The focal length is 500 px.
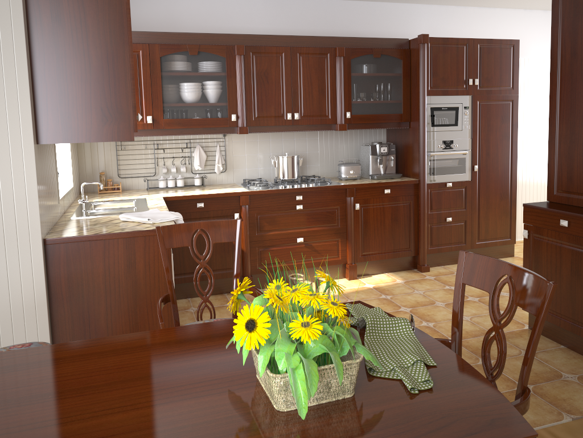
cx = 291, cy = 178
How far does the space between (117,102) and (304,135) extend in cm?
241

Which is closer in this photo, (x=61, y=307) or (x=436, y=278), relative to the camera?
(x=61, y=307)

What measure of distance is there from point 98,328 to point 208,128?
73.5 inches

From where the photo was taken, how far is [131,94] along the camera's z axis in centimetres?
246

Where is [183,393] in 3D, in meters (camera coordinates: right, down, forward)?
(-0.23, 0.45, 1.06)

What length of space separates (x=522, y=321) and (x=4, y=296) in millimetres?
2985

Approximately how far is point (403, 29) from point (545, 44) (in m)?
1.71

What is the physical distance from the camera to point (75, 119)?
2389mm

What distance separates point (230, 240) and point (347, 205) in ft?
7.50

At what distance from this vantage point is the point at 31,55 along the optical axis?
2.31m

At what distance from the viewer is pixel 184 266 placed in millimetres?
3846

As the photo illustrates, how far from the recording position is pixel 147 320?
8.39 ft

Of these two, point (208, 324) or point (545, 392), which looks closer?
point (208, 324)

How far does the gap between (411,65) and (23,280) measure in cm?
342

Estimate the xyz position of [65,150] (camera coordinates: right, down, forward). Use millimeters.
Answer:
(-1606, -197, 3572)

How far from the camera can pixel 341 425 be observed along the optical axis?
932 millimetres

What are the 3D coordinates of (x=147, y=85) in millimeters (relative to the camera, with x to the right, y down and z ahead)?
(-1077, -692, 3757)

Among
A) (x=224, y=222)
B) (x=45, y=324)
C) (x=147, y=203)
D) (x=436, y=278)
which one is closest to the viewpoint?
(x=224, y=222)

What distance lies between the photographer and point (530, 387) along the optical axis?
97.1 inches

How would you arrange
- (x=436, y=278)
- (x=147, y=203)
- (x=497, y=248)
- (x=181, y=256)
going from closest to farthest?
1. (x=147, y=203)
2. (x=181, y=256)
3. (x=436, y=278)
4. (x=497, y=248)

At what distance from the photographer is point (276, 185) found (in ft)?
13.8

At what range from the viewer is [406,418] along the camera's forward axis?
0.95 meters
